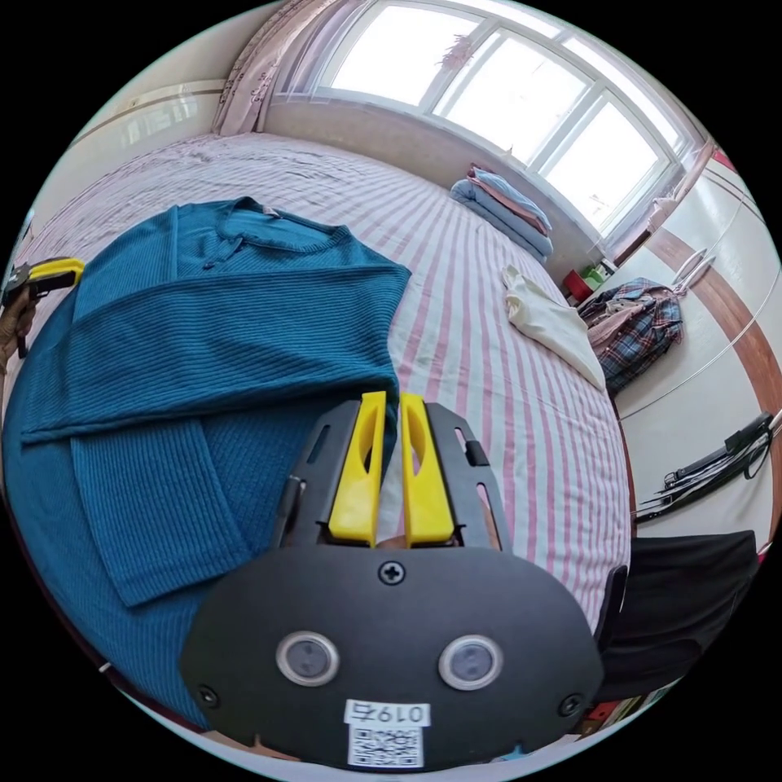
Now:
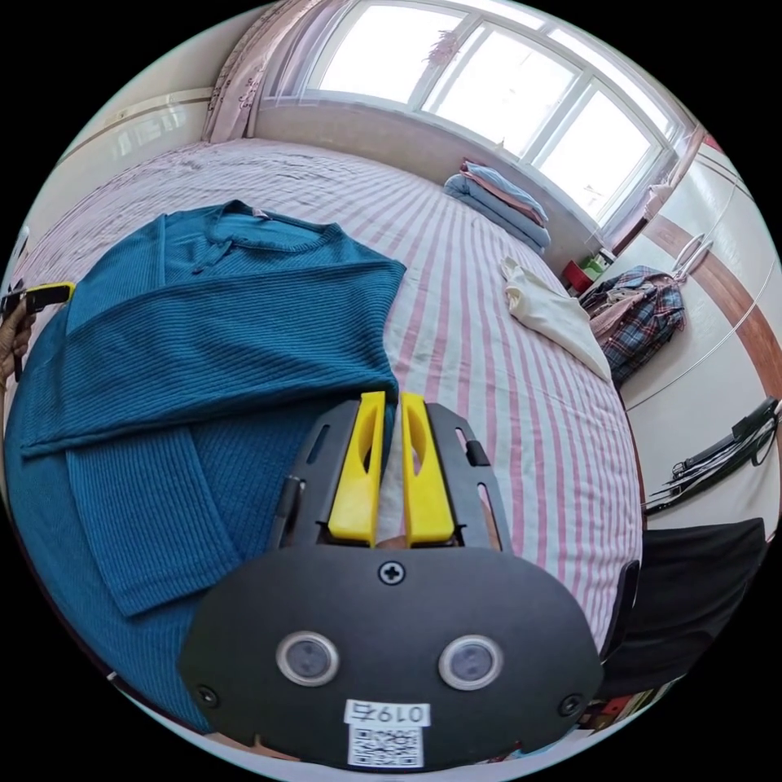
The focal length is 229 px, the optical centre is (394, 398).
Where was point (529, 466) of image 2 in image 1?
[522, 468]
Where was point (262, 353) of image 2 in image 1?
[273, 350]
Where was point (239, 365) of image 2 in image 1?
[250, 361]
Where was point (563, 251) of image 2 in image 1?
[565, 260]
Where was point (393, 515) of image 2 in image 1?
[394, 511]
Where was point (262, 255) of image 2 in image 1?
[272, 254]
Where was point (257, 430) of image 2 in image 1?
[266, 424]
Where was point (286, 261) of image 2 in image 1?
[295, 261]
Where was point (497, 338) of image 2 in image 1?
[495, 345]
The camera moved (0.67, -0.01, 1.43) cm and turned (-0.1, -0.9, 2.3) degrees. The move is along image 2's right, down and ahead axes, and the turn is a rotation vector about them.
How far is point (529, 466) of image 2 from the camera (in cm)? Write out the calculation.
Match in image 1: (522, 468)
Lens distortion: too large to triangulate
Estimated depth ≈ 25.9 cm
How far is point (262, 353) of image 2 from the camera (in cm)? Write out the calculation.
Match in image 1: (273, 350)
Lens distortion: too large to triangulate
Estimated depth ≈ 20.5 cm
